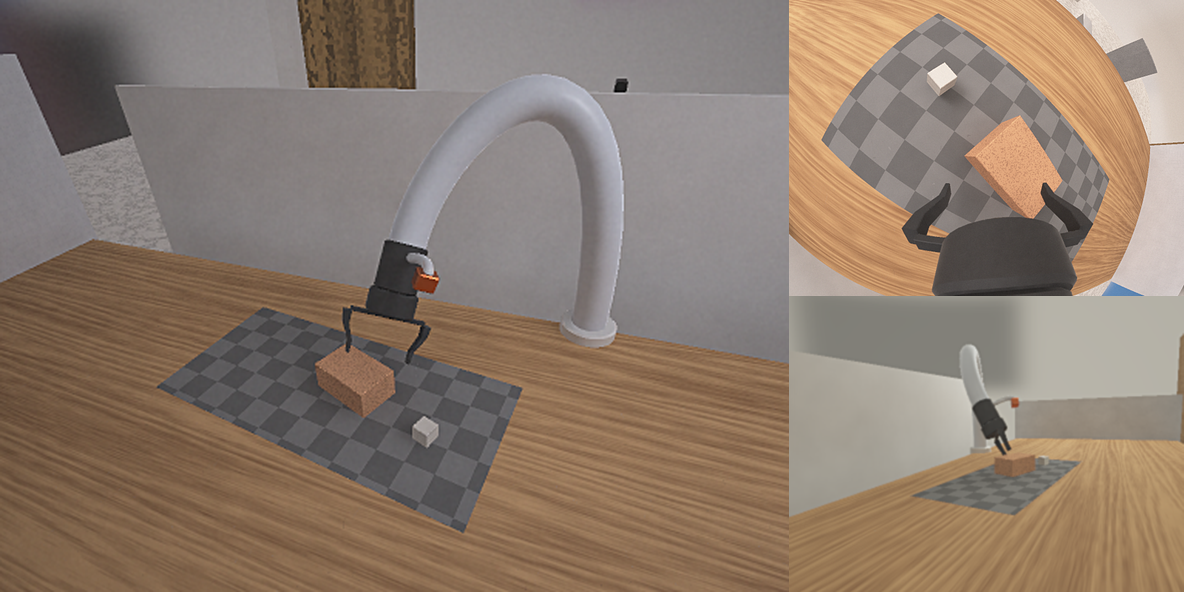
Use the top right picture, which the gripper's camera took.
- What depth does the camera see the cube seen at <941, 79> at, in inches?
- 6.0 inches
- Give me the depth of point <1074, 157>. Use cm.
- 25.6 centimeters
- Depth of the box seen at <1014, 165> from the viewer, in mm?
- 155 millimeters
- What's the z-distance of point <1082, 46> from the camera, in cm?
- 30.5 centimeters
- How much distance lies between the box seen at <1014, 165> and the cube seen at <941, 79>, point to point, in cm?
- 12.0 centimeters
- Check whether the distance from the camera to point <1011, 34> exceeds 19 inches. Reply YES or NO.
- NO
